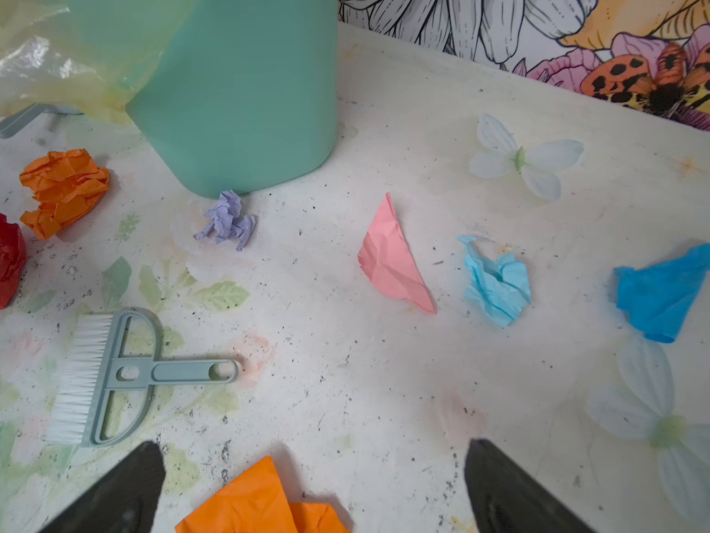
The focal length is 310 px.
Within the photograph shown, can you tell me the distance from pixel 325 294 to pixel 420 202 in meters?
0.132

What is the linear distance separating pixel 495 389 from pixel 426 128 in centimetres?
26.1

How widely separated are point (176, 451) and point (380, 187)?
29.2cm

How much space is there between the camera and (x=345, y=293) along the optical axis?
11.21 inches

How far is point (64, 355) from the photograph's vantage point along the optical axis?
255 mm

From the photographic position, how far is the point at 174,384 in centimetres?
24.1

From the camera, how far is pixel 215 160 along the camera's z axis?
0.908 feet

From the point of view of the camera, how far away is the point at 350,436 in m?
0.236

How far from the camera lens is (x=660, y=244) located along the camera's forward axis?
12.22 inches

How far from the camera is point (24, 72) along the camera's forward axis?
5.30 inches

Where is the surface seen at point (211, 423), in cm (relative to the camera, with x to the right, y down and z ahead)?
(-11.7, 12.0, 23.5)

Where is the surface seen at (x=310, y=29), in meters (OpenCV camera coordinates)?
(-0.033, -0.153, 0.220)

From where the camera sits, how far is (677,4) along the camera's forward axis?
12.87 inches

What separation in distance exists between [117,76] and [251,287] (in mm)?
177

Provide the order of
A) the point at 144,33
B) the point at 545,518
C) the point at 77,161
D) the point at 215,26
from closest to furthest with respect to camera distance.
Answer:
the point at 545,518, the point at 144,33, the point at 215,26, the point at 77,161

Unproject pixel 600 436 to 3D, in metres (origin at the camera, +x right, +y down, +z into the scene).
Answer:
(0.172, 0.113, 0.243)

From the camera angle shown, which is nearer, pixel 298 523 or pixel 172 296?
pixel 298 523

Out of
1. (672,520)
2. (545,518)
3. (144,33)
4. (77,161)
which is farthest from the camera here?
(77,161)

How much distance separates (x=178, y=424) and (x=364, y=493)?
15.5 cm

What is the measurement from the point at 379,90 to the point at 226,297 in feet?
0.971

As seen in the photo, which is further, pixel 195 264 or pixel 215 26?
pixel 195 264

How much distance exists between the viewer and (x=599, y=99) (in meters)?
0.386
